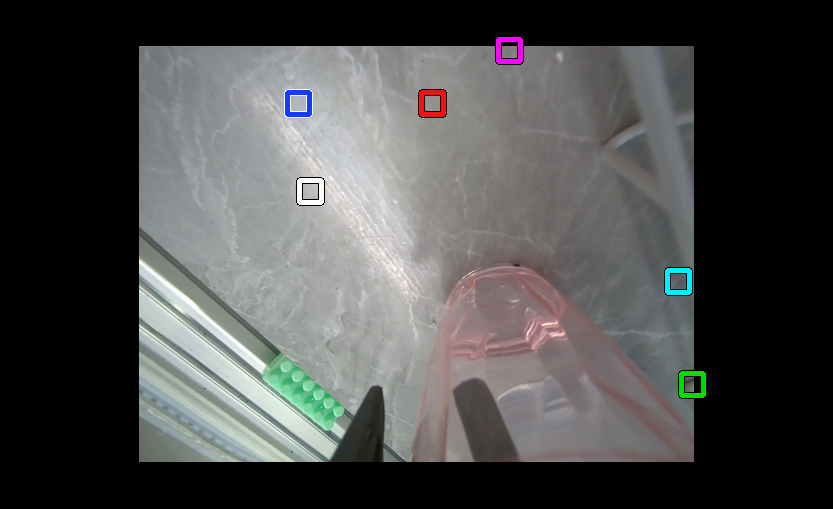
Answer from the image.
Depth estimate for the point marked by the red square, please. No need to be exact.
10 centimetres

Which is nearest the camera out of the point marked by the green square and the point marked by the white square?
the point marked by the white square

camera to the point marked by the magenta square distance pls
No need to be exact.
9 centimetres

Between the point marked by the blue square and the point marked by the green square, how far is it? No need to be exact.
25 centimetres

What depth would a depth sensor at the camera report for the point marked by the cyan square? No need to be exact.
12 centimetres

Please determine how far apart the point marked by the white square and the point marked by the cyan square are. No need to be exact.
18 centimetres

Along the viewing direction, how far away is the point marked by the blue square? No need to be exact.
11 centimetres

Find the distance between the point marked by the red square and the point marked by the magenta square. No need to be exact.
3 centimetres

